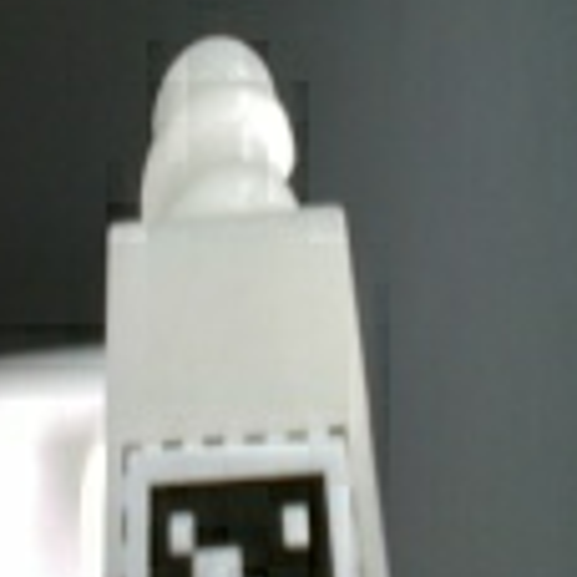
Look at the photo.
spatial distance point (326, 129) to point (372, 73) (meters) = 0.019
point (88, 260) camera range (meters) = 0.234
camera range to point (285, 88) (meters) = 0.254
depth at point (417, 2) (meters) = 0.267
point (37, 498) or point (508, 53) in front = point (37, 498)
